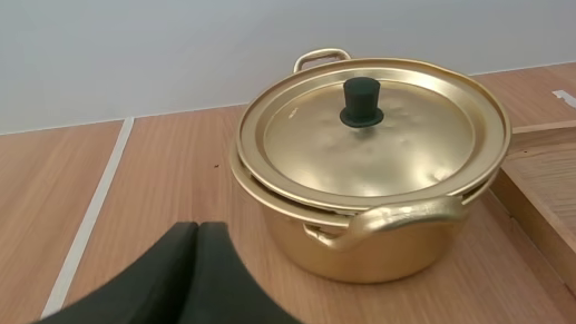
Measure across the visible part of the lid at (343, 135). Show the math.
Actual size ≈ 16.7 cm
Opposite edges: (238, 153), (504, 110)
Apparent size = √((504 - 238)² + (153 - 110)²) = 269 px
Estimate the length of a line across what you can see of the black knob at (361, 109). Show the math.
Actual size ≈ 3.2 cm
Opposite edges: (361, 77), (361, 127)
Apparent size = 127 - 77 = 50 px
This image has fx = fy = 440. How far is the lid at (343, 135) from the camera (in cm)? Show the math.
Distance = focal length · actual size / apparent size = 440 · 16.7 / 269 = 27.3 cm
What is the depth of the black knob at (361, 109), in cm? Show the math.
Distance = focal length · actual size / apparent size = 440 · 3.2 / 50 = 28.2 cm
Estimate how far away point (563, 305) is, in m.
0.24
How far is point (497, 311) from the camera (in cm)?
23.9
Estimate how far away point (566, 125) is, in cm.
33.7
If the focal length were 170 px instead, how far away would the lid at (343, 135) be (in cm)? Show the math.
Distance = focal length · actual size / apparent size = 170 · 16.7 / 269 = 10.6 cm
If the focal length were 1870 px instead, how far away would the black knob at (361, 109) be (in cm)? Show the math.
Distance = focal length · actual size / apparent size = 1870 · 3.2 / 50 = 119.7 cm
